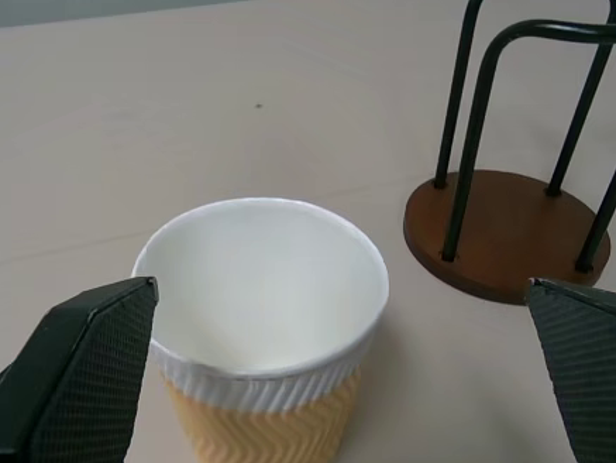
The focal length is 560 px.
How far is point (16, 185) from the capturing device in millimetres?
351

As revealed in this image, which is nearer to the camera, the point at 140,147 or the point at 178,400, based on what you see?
the point at 178,400

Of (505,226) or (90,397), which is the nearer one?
(90,397)

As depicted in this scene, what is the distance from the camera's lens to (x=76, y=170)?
1.198 ft

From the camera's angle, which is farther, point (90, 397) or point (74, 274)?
point (74, 274)

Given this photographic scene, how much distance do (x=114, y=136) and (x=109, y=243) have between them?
4.85 inches

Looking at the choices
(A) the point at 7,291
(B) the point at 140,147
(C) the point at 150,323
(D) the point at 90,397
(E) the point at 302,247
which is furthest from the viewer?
(B) the point at 140,147

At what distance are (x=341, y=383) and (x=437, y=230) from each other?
6.47 inches

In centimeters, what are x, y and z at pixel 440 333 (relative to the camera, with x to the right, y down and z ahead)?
(6.0, 4.7, 25.5)

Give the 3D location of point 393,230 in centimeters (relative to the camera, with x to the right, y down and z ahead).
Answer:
(4.8, 0.0, 31.3)

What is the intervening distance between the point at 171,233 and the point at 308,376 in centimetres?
6.9

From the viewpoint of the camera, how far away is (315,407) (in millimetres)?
148

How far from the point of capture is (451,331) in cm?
25.6

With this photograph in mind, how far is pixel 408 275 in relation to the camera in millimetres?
286

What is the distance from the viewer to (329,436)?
0.571 feet

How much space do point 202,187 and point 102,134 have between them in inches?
4.23

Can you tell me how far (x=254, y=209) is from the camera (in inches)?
7.35

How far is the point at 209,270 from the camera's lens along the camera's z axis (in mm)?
186

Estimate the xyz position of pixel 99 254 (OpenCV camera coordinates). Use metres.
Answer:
(-0.114, 0.013, 0.300)

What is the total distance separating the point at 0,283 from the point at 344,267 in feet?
0.662

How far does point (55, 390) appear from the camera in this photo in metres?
0.062

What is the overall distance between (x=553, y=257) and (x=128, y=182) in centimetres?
25.1

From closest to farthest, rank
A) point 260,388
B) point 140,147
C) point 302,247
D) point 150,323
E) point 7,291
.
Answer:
1. point 150,323
2. point 260,388
3. point 302,247
4. point 7,291
5. point 140,147
